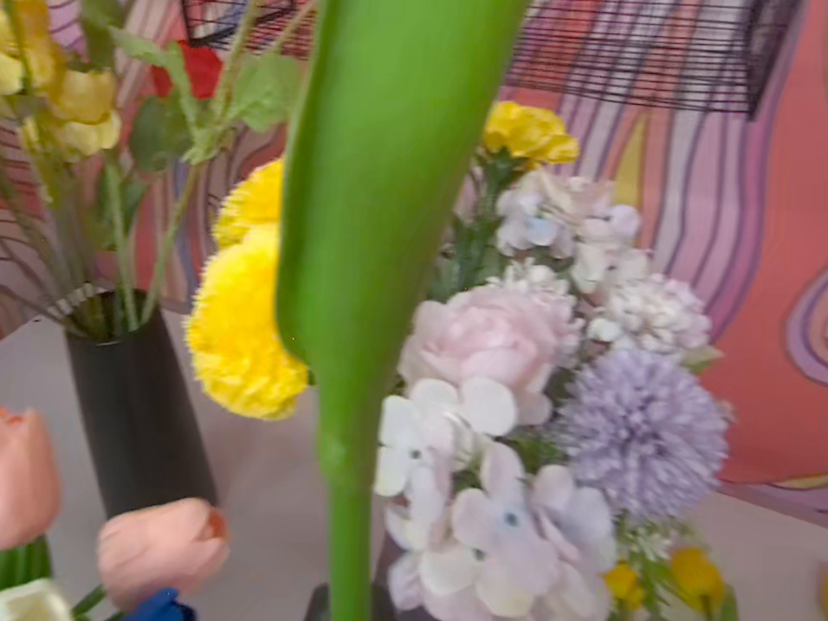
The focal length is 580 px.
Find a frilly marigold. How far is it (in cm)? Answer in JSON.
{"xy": [249, 375], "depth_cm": 21.4}
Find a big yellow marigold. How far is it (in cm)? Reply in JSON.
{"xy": [527, 129], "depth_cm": 32.9}
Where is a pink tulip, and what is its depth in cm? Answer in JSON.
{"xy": [7, 487], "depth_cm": 19.7}
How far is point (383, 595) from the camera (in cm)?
8.9
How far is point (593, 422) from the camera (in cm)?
22.2
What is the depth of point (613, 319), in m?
0.256
